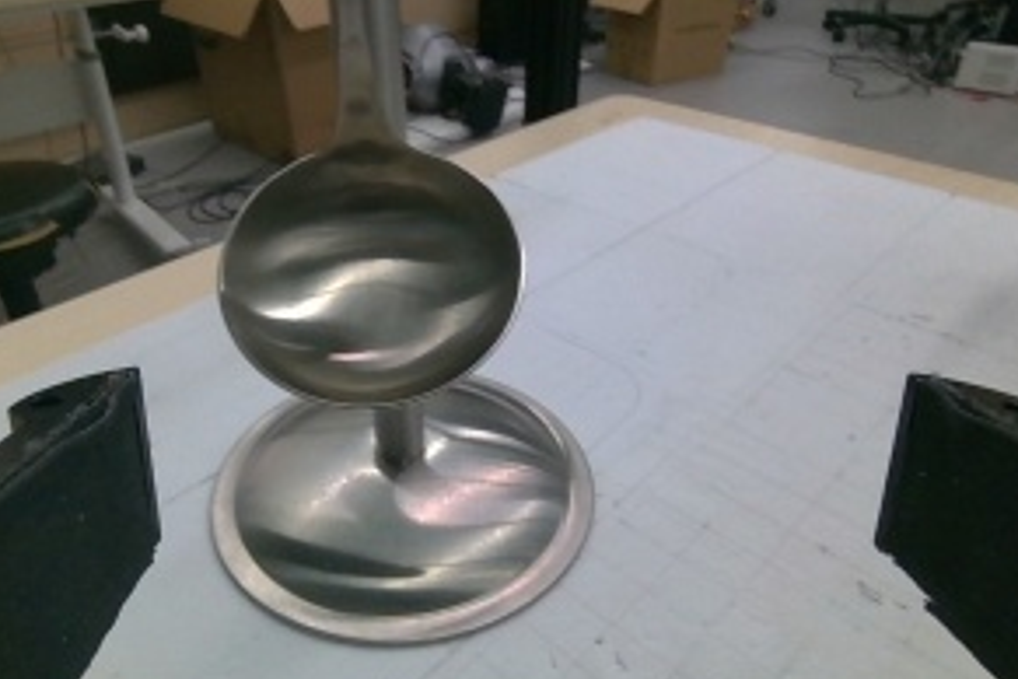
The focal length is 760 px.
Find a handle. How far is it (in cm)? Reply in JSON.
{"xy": [376, 1], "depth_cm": 20.8}
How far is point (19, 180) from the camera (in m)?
1.132
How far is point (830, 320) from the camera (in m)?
0.394
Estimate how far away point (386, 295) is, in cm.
17.3
